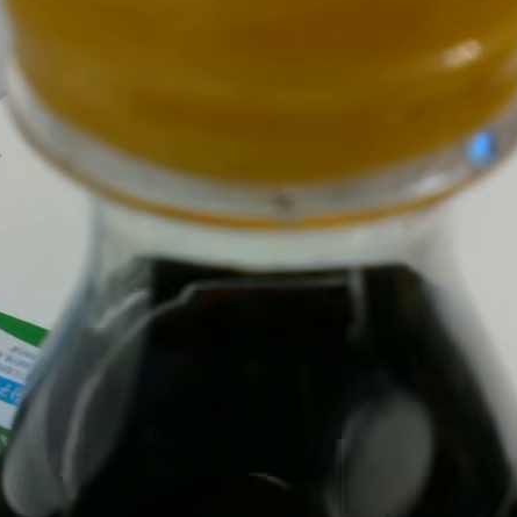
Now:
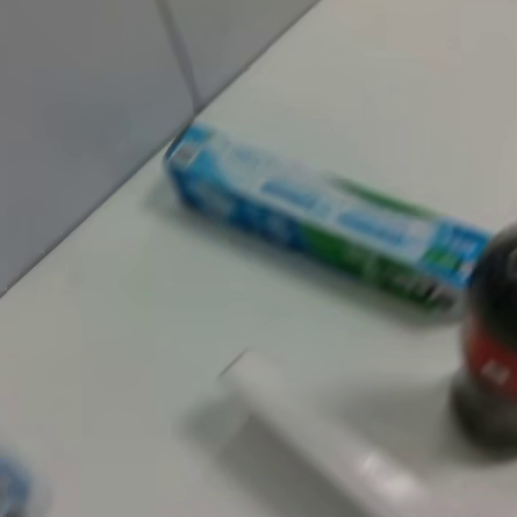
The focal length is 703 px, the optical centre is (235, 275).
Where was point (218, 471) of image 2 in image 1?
out of view
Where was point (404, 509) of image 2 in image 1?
out of view
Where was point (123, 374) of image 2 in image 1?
out of view
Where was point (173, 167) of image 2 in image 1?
out of view
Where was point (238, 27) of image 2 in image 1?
out of view
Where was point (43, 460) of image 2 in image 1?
out of view
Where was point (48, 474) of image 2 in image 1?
out of view
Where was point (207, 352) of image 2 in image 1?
out of view
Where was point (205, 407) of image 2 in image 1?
out of view
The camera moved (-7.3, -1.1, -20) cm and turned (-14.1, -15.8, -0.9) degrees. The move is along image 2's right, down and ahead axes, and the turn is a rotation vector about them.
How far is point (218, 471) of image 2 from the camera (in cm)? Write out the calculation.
Match in image 1: out of view, so can't triangulate
Depth ~ 44.1 cm
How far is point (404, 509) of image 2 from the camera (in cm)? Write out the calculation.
Match in image 1: out of view, so can't triangulate
Depth ~ 37.3 cm
